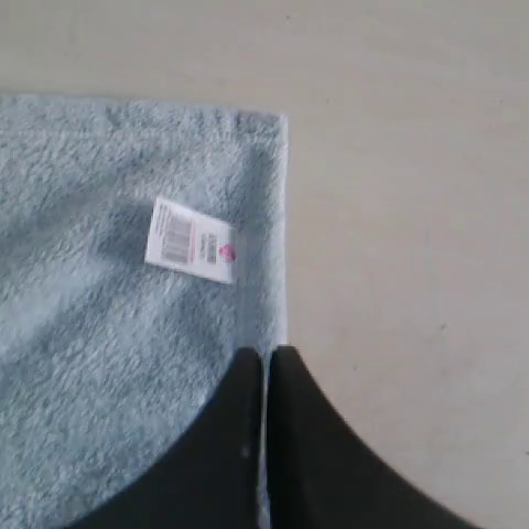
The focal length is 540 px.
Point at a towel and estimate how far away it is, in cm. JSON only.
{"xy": [73, 355], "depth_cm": 21.0}
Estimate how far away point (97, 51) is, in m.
0.255
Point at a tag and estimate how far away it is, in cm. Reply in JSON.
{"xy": [191, 241], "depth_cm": 23.2}
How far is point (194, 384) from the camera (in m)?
0.218
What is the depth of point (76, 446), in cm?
20.0
